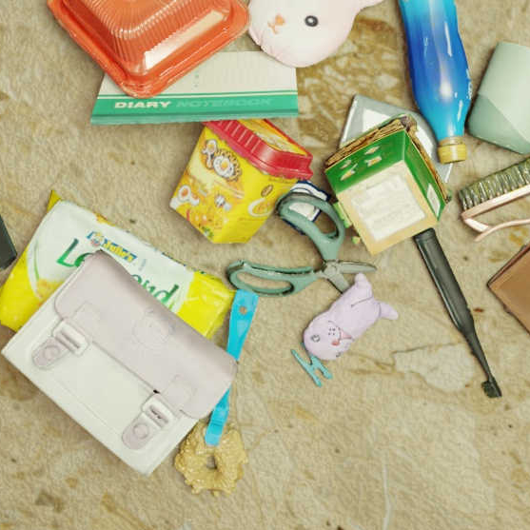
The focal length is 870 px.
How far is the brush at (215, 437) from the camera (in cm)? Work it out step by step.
Edge pixels: (259, 296), (189, 487)
Actual size across the line of sight ≈ 22.6 cm
Size in pixels = √((259 - 189)² + (487 - 296)²) = 203 px
Depth = focal length × actual size / size in pixels = 870 × 22.6 / 203 = 96.9 cm
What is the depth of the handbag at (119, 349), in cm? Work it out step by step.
Edge pixels: (47, 298), (195, 424)
Actual size across the line of sight ≈ 20.1 cm
Size in pixels = √((195 - 47)² + (424 - 298)²) = 194 px
Depth = focal length × actual size / size in pixels = 870 × 20.1 / 194 = 90.1 cm
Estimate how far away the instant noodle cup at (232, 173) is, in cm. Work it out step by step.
Edge pixels: (277, 127), (191, 225)
Actual size across the line of sight ≈ 14.0 cm
Size in pixels = √((277 - 191)² + (225 - 127)²) = 130 px
Depth = focal length × actual size / size in pixels = 870 × 14.0 / 130 = 93.7 cm
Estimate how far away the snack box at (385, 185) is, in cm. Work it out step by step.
Edge pixels: (361, 134), (411, 237)
Actual size across the line of sight ≈ 12.1 cm
Size in pixels = √((411 - 361)² + (237 - 134)²) = 114 px
Depth = focal length × actual size / size in pixels = 870 × 12.1 / 114 = 92.3 cm
